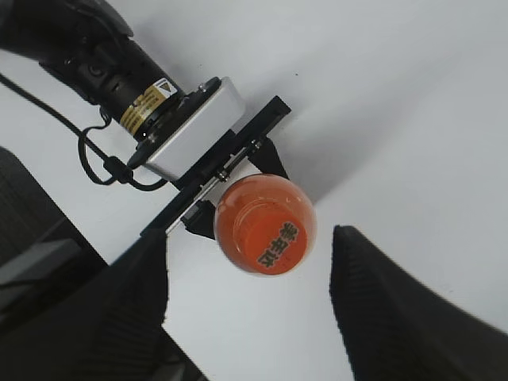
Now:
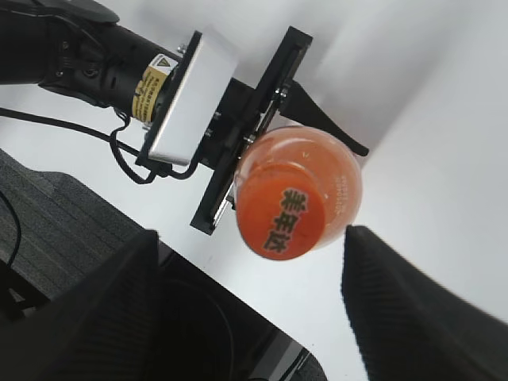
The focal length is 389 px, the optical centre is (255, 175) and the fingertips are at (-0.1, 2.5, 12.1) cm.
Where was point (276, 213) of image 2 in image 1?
[274, 237]
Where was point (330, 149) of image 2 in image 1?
[303, 201]
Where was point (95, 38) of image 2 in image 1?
[118, 46]
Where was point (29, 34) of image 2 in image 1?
[60, 20]
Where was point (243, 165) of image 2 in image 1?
[229, 196]
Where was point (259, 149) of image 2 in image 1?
[246, 187]
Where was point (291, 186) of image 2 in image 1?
[290, 220]
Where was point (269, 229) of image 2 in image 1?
[266, 248]
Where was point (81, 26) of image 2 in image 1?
[112, 33]
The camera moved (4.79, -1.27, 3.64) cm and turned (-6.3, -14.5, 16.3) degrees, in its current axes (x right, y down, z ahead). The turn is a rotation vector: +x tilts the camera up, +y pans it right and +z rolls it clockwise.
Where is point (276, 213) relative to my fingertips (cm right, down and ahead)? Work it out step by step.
Same point in image 1: (274, 237)
Lens distortion: small
Corrected for the turn = (274, 237) rotated by (6.3, 14.5, -16.3) degrees = (386, 174)
Disparity in x = 386 - 276 = 110 px
Pixels from centre = 386 - 255 = 131 px
Depth = (focal length * move right - pixels from centre * move ahead) / disparity = (389 * 4.79 - 131 * 3.64) / 110 = (1863.31 - 476.84) / 110 = 1386.47 / 110 = 12.6 cm
Right of the camera = (x - centre x) * depth / focal length = (276 - 255) * 12.6 / 389 = 0.7 cm
Down from the camera = (y - centre y) * depth / focal length = (213 - 175) * 12.6 / 389 = 1.2 cm
From the fingertips = (right, down, depth) - fingertips = (0.7, 1.2, 12.6) - (-0.1, 2.5, 12.1) = (0.8, -1.3, 0.5) cm
Is that point where the fingertips would close? maybe
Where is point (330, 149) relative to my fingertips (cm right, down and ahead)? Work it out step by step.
Same point in image 1: (303, 201)
Lens distortion: small
Corrected for the turn = (303, 201) rotated by (6.3, 14.5, -16.3) degrees = (407, 129)
Disparity in x = 407 - 330 = 77 px
Pixels from centre = 407 - 255 = 152 px
Depth = (focal length * move right - pixels from centre * move ahead) / disparity = (389 * 4.79 - 152 * 3.64) / 77 = (1863.31 - 553.28) / 77 = 1310.03 / 77 = 17.0 cm
Right of the camera = (x - centre x) * depth / focal length = (330 - 255) * 17.0 / 389 = 3.3 cm
Down from the camera = (y - centre y) * depth / focal length = (149 - 175) * 17.0 / 389 = -1.1 cm
From the fingertips = (right, down, depth) - fingertips = (3.3, -1.1, 17.0) - (-0.1, 2.5, 12.1) = (3.4, -3.6, 4.9) cm
Is that point where the fingertips would close? no
